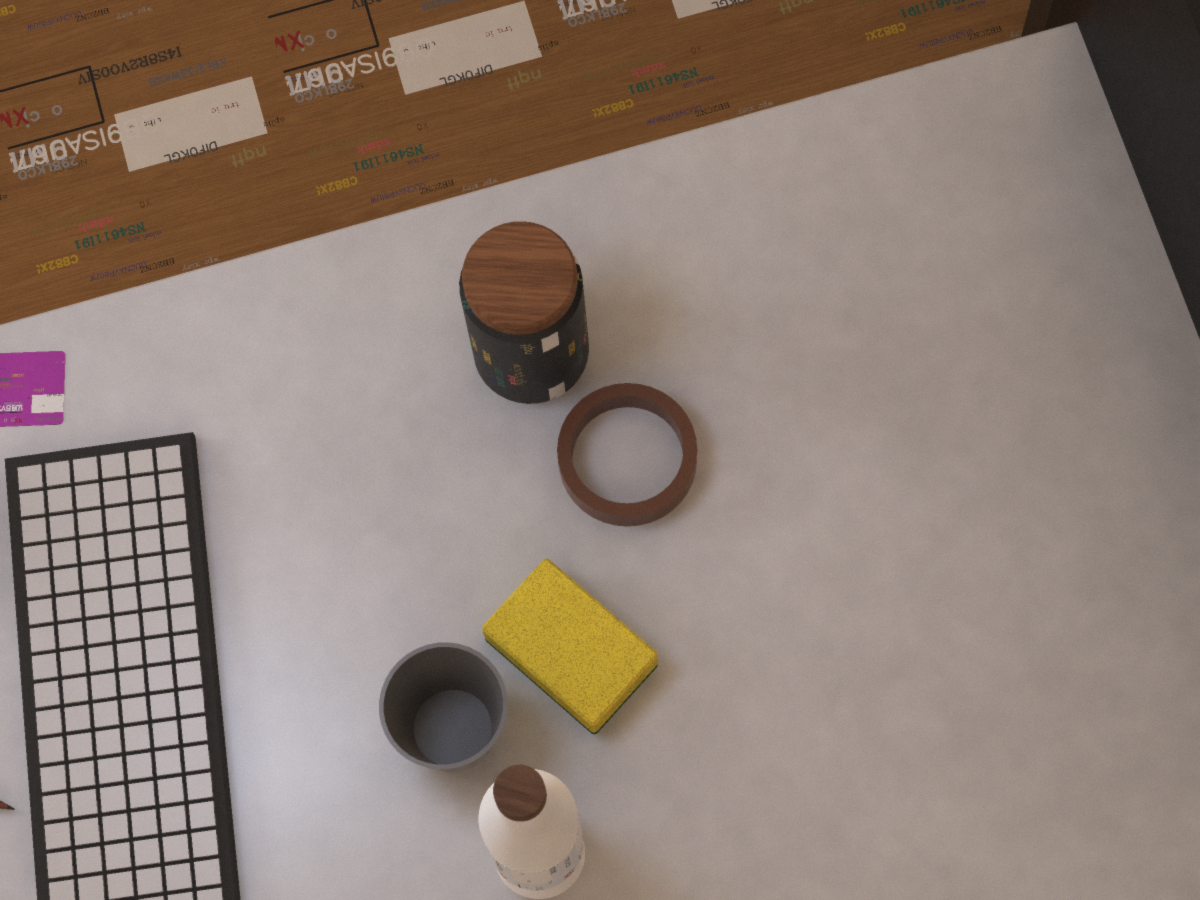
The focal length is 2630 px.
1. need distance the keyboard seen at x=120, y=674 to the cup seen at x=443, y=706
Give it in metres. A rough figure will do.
0.2 m
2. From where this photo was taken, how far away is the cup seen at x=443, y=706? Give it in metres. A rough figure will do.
1.7 m
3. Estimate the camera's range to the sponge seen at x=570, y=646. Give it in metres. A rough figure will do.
1.7 m
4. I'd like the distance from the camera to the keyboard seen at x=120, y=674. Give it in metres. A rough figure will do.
1.7 m
